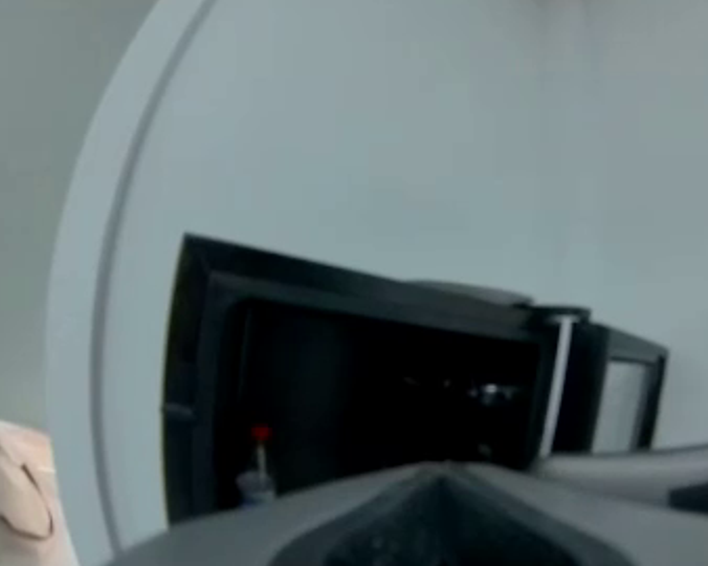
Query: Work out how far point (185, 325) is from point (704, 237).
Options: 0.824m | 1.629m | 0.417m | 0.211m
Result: 0.824m
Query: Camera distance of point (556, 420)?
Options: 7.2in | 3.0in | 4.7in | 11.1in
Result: 11.1in
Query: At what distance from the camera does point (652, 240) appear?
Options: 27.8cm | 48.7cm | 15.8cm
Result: 48.7cm
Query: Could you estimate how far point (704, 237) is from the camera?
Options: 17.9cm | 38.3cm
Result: 38.3cm
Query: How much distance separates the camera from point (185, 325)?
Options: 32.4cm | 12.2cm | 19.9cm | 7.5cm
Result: 19.9cm
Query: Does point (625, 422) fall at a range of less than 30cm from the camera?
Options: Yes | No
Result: No
